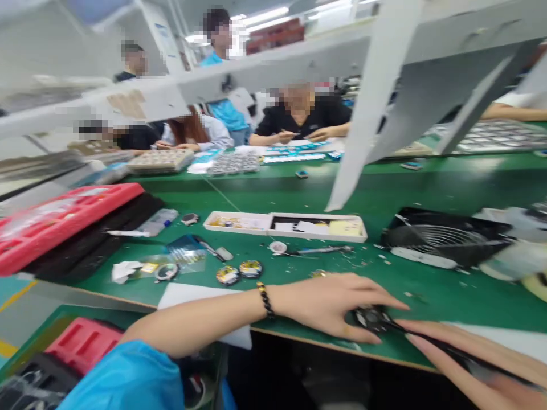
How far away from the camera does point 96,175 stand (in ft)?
2.44

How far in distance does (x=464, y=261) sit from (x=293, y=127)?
1010 millimetres

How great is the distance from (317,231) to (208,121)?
1136mm

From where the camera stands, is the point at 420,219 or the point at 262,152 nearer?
the point at 420,219

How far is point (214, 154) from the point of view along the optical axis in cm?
97.4

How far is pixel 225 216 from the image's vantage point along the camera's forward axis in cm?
50.1

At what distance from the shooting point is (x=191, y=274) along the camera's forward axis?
35.9cm

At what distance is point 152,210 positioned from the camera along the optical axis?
52.8 centimetres

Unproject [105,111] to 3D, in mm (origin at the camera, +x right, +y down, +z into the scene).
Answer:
(-341, -254, 306)

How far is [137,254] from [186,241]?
0.13 m

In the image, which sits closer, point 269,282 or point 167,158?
point 269,282

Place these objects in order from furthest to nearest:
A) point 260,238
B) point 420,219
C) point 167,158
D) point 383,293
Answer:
point 167,158
point 260,238
point 420,219
point 383,293

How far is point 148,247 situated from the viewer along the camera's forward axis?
420mm

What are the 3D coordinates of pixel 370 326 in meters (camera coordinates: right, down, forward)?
(0.134, 0.229, 0.281)

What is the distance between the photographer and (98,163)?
0.80 meters

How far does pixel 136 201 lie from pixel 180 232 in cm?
21.2

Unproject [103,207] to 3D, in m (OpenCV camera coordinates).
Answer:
(-0.429, 0.007, 0.381)

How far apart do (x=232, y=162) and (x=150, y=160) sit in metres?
0.47

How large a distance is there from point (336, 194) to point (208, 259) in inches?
12.73

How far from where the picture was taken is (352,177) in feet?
0.93

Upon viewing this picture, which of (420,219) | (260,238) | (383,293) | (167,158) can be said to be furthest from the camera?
(167,158)

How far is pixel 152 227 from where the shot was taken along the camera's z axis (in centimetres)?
47.6
